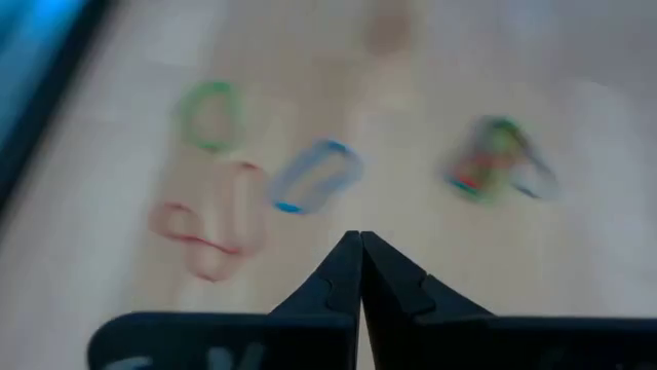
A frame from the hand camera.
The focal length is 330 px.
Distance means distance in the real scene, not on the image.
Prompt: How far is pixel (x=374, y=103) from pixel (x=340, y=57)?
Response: 57 millimetres

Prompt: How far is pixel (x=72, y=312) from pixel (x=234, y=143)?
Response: 164 millimetres

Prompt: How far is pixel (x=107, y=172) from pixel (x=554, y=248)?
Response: 345 millimetres

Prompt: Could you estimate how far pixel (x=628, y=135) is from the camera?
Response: 266 millimetres

